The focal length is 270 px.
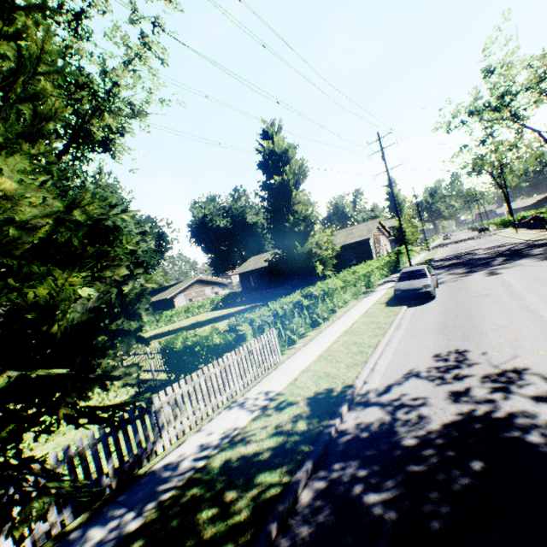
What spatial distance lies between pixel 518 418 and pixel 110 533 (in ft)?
22.3

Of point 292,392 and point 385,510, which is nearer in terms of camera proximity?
point 385,510

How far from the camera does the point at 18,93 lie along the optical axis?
203 inches

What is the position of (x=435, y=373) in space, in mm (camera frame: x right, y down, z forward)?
(3997, 2457, 6750)

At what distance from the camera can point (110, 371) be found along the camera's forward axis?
429 centimetres

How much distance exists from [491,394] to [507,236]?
47386 millimetres

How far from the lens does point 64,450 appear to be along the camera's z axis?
481cm

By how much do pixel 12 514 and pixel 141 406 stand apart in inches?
106

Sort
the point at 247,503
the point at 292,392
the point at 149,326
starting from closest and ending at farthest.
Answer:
the point at 247,503
the point at 292,392
the point at 149,326

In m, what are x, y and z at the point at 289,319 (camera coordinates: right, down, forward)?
(0.72, 2.07, 12.39)

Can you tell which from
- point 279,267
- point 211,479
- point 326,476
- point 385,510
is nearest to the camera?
point 385,510

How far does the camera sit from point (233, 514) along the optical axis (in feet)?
13.1

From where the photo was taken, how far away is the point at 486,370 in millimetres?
6277

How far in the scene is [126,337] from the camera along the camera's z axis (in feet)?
14.0

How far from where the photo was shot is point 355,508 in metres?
3.72

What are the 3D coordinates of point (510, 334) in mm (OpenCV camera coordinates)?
(6782, 1747, 7820)

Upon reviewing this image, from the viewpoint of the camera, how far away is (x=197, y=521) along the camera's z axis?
401 cm

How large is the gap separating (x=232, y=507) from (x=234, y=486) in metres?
0.41

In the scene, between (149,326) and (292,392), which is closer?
(292,392)

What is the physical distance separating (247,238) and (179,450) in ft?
166

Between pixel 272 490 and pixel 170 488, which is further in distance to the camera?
pixel 170 488

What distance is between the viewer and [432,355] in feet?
25.3

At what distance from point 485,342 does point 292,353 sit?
242 inches
